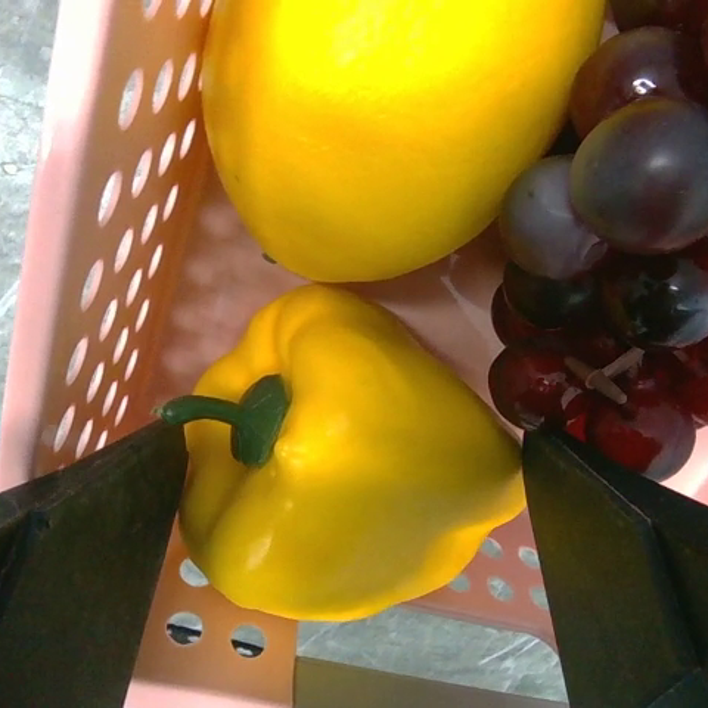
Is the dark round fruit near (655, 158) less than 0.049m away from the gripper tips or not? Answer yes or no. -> No
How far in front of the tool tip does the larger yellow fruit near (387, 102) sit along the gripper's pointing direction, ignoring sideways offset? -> 0.009m
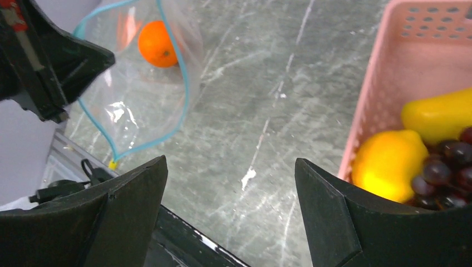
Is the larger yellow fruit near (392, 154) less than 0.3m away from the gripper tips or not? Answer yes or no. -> Yes
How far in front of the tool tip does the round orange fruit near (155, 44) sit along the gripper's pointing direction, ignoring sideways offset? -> 0.283m
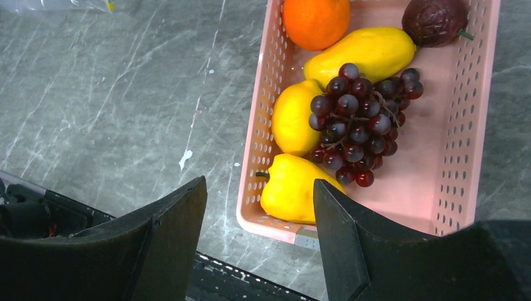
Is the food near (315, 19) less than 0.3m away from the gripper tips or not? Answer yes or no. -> Yes
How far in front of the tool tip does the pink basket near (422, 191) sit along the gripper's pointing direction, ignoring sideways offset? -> 0.080m
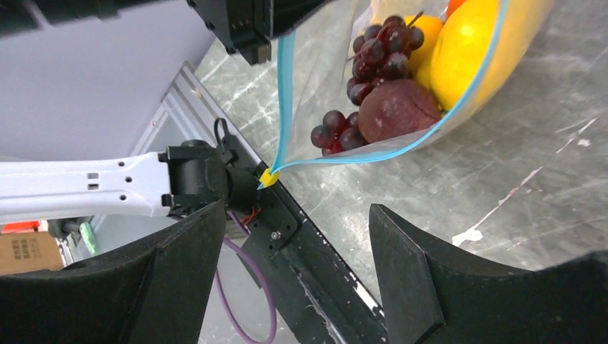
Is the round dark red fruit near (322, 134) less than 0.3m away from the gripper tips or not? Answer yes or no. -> Yes
